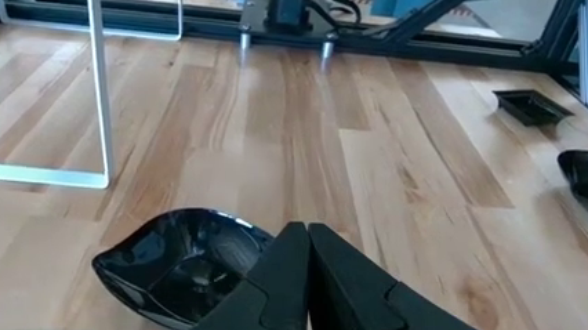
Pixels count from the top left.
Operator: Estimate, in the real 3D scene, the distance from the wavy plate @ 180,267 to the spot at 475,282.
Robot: roughly 187mm
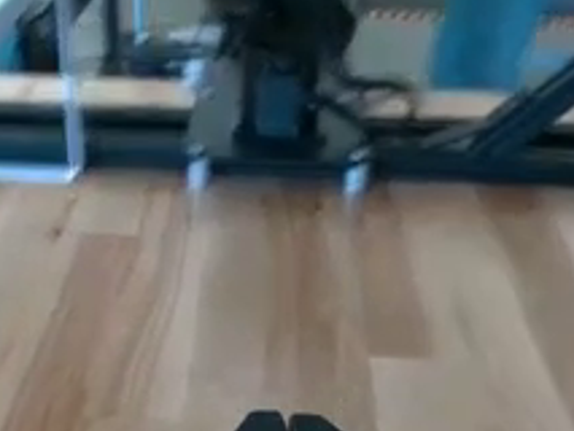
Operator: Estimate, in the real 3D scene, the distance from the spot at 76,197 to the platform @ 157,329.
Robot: roughly 163mm
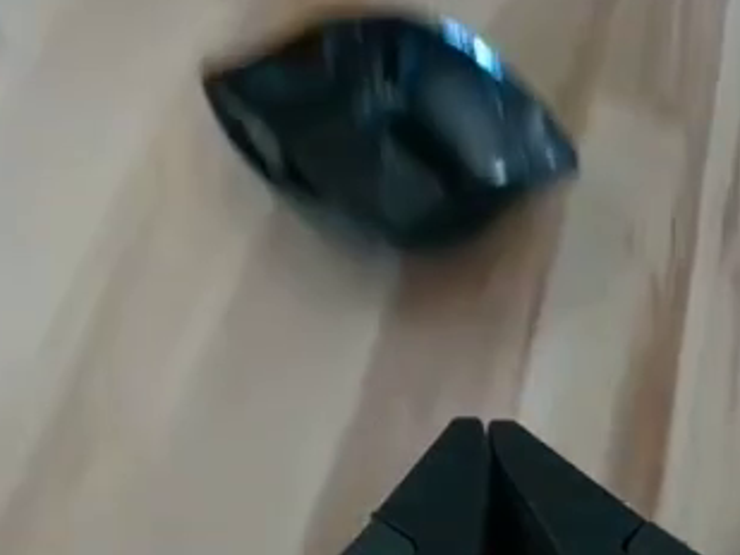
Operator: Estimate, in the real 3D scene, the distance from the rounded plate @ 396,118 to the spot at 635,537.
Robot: roughly 185mm
